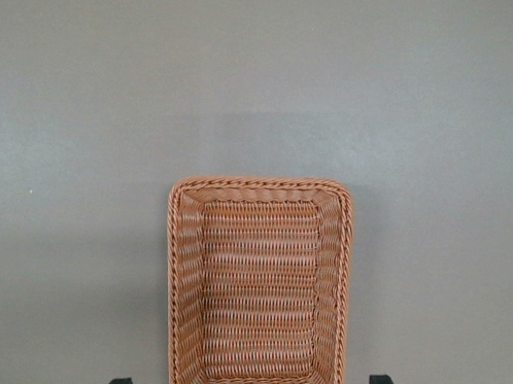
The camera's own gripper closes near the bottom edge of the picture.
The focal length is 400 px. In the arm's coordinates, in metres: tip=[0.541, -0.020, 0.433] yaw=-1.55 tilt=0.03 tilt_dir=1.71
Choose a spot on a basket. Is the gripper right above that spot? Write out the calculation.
Basket: pixel (259, 246)
Where the gripper would land: (275, 244)
Error right in the picture ≈ -0.025 m
Error up in the picture ≈ -0.002 m
Picture right, in the arm's axes = (cos(yaw), sin(yaw)) = (cos(-1.55), sin(-1.55)) = (0.021, -1.000)
Picture up, in the arm's axes = (-sin(yaw), cos(yaw)) = (1.000, 0.021)
Move = error right × picture right + error up × picture up = -0.025 × (0.021, -1.000) + (-0.002) × (1.000, 0.021) = (-0.003, 0.025) m
Goal = tip + move = (0.541, -0.020) + (-0.003, 0.025) = (0.538, 0.005) m
Distance to move = √((-0.003)² + 0.025²) = 0.025 m
Lined up (within 0.02 m)? 0.025 ≥ 0.02, so no
